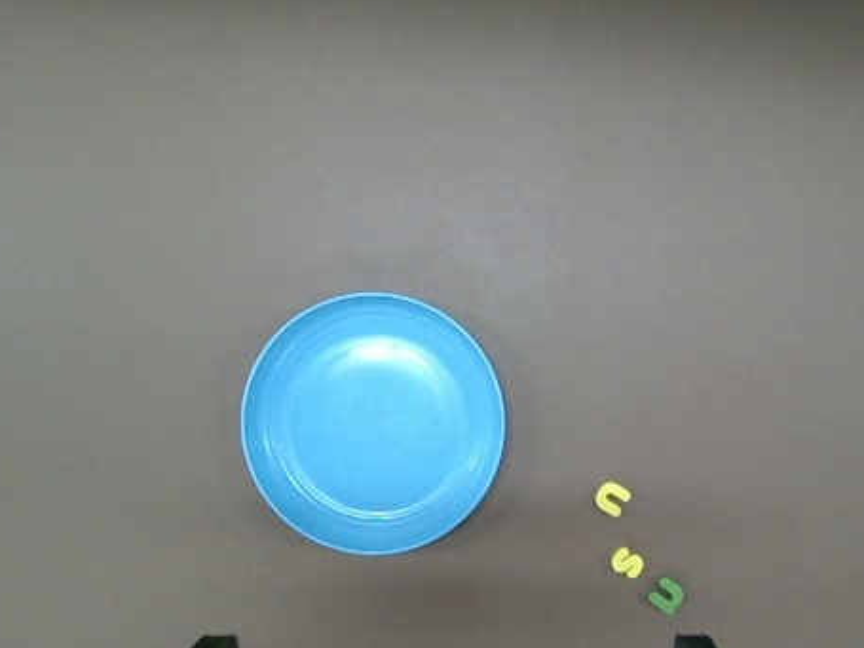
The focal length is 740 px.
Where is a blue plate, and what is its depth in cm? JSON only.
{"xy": [371, 401], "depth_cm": 57.2}
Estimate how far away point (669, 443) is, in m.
0.584
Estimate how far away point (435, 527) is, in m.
0.563
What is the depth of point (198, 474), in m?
0.576
